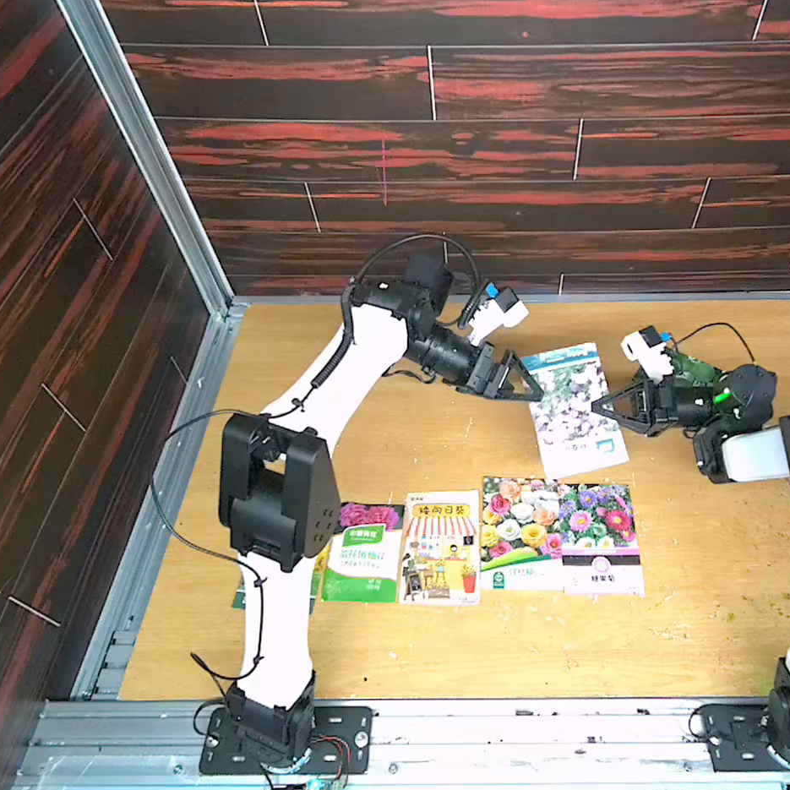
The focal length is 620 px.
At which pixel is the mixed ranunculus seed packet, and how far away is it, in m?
(521, 550), 0.908 m
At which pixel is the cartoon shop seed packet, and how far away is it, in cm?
(440, 550), 90.0 cm
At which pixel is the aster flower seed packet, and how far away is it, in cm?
(598, 520), 93.7 cm
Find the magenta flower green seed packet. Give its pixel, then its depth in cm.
(362, 559), 89.3 cm
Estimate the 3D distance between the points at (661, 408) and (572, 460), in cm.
13.5
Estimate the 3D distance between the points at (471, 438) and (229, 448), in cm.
53.3
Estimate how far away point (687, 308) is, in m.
1.218
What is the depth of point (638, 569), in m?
0.885
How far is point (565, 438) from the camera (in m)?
0.826
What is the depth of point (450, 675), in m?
0.809
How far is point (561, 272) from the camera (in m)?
1.212
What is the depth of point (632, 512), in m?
0.942
